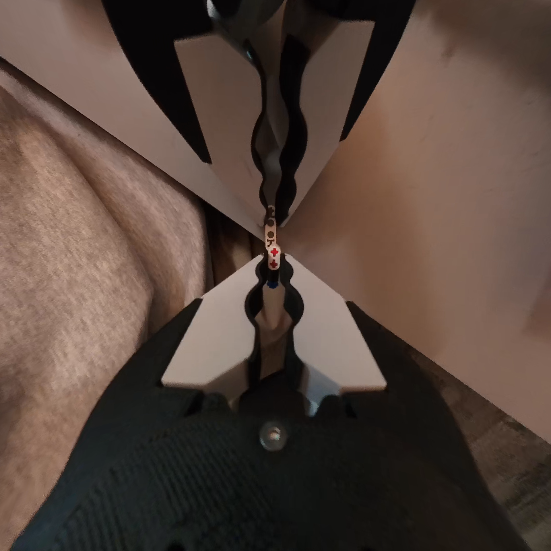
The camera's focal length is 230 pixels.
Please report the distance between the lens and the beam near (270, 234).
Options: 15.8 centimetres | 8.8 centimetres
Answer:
15.8 centimetres
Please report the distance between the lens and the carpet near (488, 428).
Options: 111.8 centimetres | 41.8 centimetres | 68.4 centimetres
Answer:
111.8 centimetres
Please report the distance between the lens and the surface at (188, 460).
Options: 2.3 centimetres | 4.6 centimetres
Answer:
4.6 centimetres
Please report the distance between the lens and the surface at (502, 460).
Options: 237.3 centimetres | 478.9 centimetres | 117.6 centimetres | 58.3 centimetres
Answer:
117.6 centimetres
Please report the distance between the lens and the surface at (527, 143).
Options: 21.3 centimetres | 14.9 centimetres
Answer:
14.9 centimetres
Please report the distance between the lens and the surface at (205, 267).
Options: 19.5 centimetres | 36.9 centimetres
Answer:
19.5 centimetres
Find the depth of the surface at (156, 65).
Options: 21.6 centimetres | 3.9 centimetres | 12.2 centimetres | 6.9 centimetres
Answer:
6.9 centimetres
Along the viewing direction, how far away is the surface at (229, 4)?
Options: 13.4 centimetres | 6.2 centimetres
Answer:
6.2 centimetres
